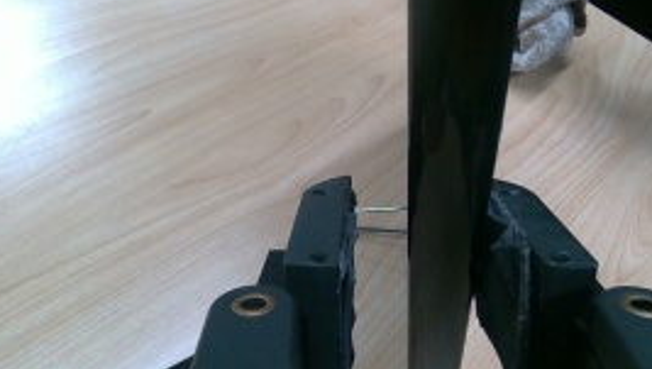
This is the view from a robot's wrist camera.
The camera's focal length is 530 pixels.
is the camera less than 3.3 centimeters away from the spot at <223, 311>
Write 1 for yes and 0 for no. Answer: 0
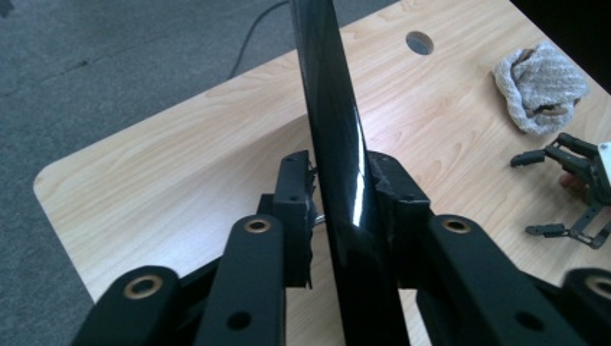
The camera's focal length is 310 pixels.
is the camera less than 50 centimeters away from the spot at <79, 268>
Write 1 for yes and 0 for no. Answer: 1
